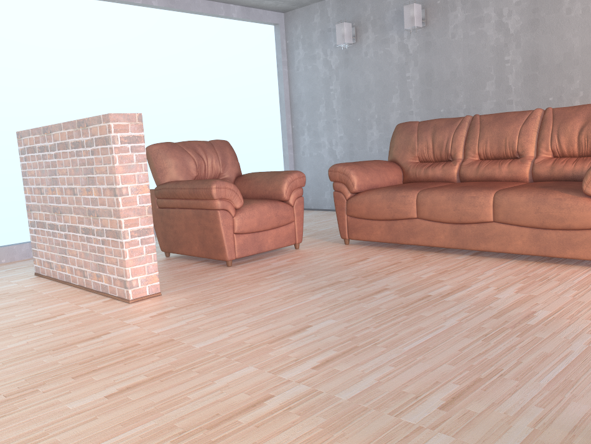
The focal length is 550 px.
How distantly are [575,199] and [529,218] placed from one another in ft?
0.92

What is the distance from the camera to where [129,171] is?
120 inches

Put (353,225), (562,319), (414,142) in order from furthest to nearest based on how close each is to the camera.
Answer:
(414,142), (353,225), (562,319)

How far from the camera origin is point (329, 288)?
3.14 meters

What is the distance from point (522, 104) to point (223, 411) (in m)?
4.34

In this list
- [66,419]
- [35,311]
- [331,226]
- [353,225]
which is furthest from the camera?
[331,226]

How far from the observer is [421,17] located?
5538mm

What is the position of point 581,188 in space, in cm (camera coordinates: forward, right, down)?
(332, 170, -20)

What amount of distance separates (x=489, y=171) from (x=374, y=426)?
2965 millimetres

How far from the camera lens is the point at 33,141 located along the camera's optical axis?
12.3 feet

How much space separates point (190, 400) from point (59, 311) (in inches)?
61.2

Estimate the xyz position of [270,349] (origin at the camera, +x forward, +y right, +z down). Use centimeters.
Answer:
(225, -10, 52)

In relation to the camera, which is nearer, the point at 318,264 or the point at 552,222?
the point at 552,222

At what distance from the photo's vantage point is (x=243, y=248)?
3.96m

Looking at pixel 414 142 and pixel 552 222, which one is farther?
pixel 414 142

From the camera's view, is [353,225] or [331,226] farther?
[331,226]

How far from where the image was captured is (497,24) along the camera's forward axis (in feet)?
16.7

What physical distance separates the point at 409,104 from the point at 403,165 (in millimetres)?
1371

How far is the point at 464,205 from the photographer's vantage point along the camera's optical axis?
3649 mm

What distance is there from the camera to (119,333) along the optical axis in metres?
2.58

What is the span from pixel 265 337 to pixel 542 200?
1.94m

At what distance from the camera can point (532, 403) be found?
1659 mm

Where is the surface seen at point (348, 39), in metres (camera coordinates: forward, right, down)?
(6.12, 0.59, -2.02)
